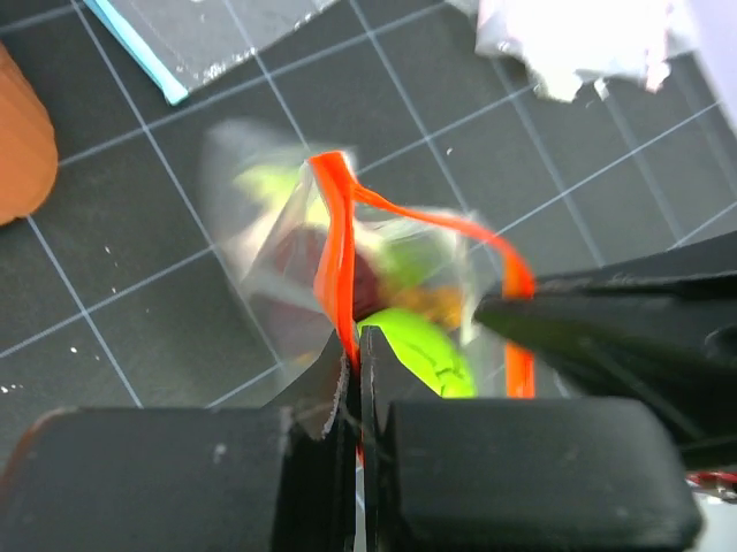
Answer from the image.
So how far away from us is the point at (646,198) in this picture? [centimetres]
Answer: 47.1 cm.
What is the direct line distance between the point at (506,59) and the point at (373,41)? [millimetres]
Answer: 135 mm.
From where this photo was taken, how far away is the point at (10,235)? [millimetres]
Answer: 325 mm.
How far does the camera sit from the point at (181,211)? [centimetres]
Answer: 35.6 cm.
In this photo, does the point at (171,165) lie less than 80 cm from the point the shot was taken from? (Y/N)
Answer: Y.
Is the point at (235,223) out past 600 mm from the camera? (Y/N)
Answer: N.
